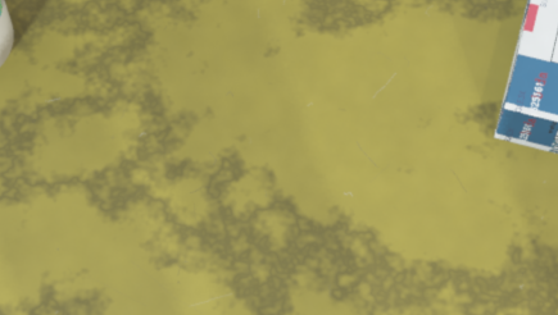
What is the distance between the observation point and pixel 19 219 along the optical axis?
77.4cm

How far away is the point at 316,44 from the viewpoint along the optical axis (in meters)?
0.839

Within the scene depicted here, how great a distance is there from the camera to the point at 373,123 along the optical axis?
2.660 feet

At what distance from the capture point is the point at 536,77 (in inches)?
30.81

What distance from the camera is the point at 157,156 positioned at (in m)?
0.797

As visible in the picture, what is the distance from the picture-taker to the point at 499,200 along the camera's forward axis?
786 millimetres

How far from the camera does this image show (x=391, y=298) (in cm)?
75.3

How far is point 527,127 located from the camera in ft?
2.573
